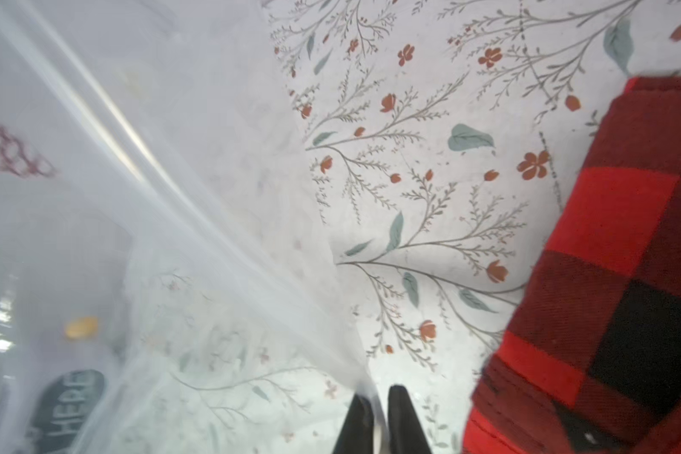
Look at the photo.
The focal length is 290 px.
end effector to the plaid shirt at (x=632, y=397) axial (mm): 10
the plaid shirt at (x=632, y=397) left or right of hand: right
